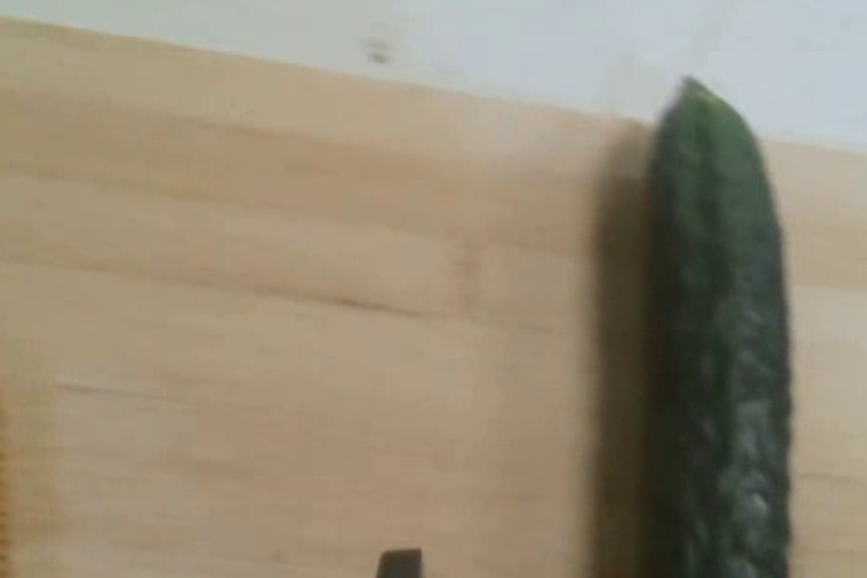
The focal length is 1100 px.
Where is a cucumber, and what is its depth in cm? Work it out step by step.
Pixel: (721, 397)
Opposite edges: (651, 412), (788, 415)
Size in pixels = sqrt((788 - 651)**2 + (415 - 412)**2) = 137 px
Real size ~ 3.2 cm
Depth = focal length * real size / size in pixels = 1100 * 3.2 / 137 = 25.7 cm
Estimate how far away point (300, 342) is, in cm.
28.1
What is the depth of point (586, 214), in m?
0.31
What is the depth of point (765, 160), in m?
0.31
